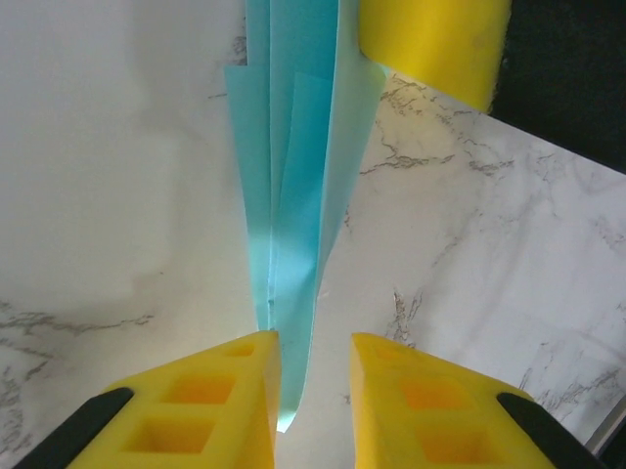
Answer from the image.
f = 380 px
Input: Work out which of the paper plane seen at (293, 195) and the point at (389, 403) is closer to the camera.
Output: The point at (389, 403).
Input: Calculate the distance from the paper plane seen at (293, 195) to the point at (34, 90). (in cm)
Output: 6.0 centimetres.
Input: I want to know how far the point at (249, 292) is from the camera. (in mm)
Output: 103 millimetres.
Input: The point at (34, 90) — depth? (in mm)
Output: 72 millimetres.
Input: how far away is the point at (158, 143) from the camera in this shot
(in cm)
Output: 8.6 centimetres.
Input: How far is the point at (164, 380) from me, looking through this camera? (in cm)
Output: 6.6 centimetres.
